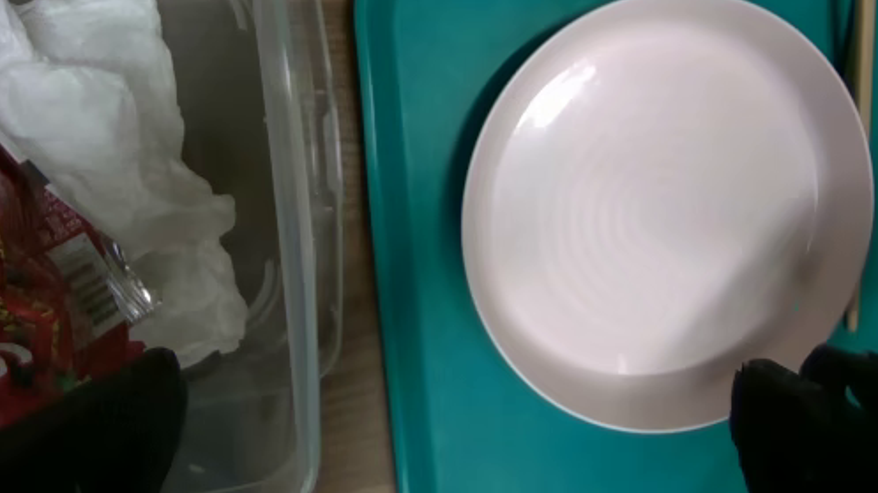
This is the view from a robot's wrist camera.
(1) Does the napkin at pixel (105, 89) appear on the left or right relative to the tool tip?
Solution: My answer: left.
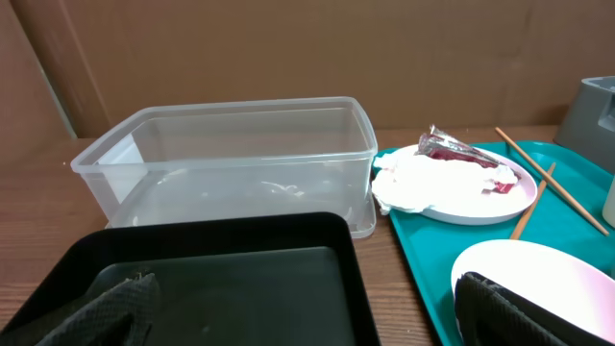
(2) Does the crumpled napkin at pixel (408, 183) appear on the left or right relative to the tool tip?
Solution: My answer: right.
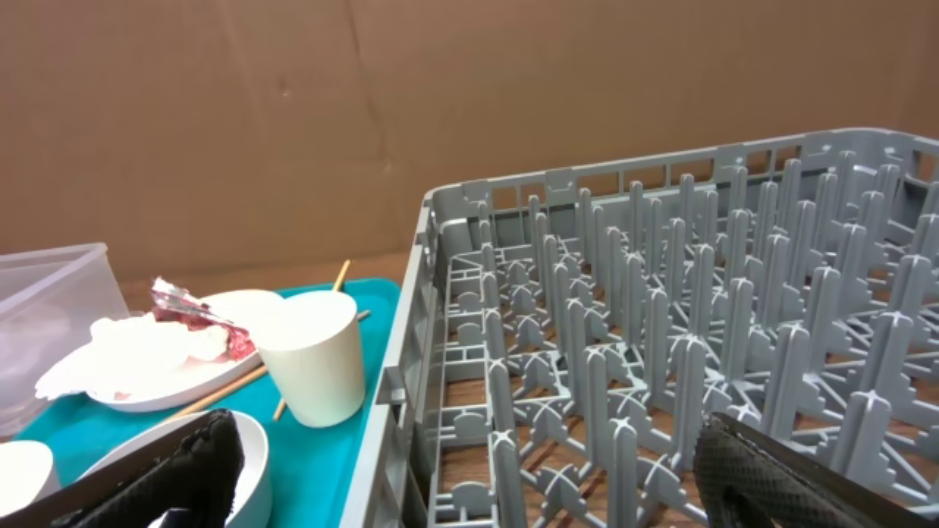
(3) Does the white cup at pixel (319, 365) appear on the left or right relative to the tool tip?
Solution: My answer: left.
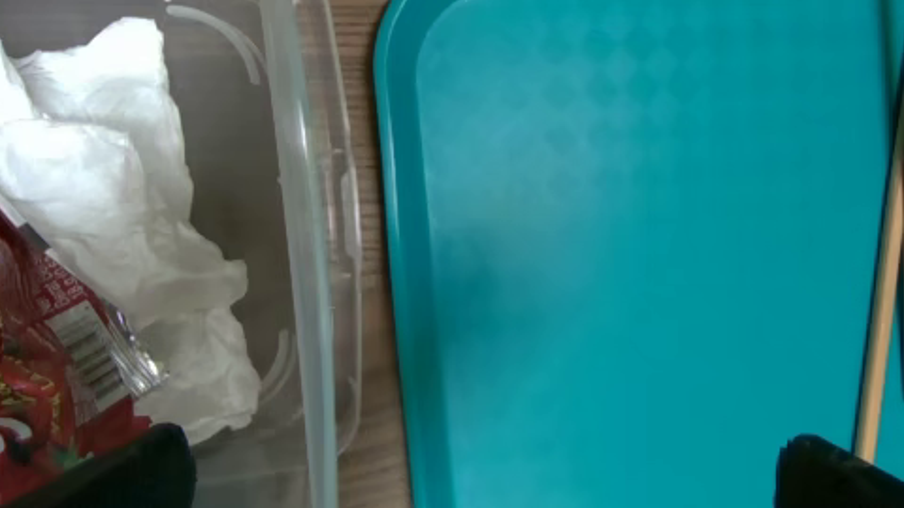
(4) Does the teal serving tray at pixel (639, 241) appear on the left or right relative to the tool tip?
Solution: My answer: right.
